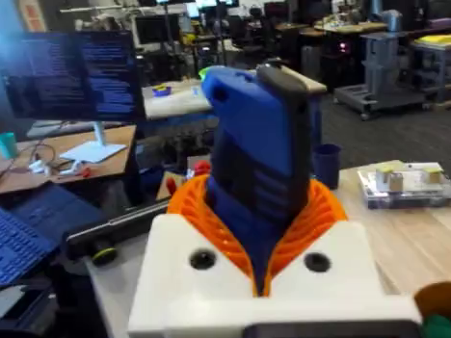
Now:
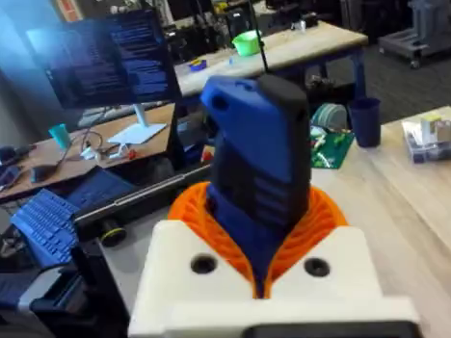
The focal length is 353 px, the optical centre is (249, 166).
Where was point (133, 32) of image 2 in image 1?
[105, 51]
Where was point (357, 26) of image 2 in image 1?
[315, 75]
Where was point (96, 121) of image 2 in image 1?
[50, 134]
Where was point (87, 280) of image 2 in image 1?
[59, 300]
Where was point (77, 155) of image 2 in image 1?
[24, 167]
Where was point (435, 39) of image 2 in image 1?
[383, 96]
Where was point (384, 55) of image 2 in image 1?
[338, 105]
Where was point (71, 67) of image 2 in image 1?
[32, 77]
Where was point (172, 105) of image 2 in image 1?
[133, 127]
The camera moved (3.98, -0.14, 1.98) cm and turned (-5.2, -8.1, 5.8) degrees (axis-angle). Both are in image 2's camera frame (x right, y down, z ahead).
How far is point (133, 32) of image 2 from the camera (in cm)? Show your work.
Same point in image 1: (105, 51)
Lens distortion: small
Corrected for the turn = (105, 51) rotated by (5.2, 8.1, -5.8) degrees = (145, 34)
Disparity in x = 145 - 133 = 12 px
Pixels from centre = 145 - 249 = -104 px
Depth = (focal length * move right - pixels from centre * move ahead) / disparity = (353 * 3.98 - (-104) * 1.98) / 12 = (1404.94 - (-205.92)) / 12 = 1610.86 / 12 = 134.2 cm
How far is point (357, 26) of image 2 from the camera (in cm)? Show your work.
Same point in image 1: (315, 75)
Lens distortion: small
Corrected for the turn = (315, 75) rotated by (5.2, 8.1, -5.8) degrees = (359, 27)
Disparity in x = 359 - 357 = 2 px, too small to triangulate
Depth ~ 428.8 cm
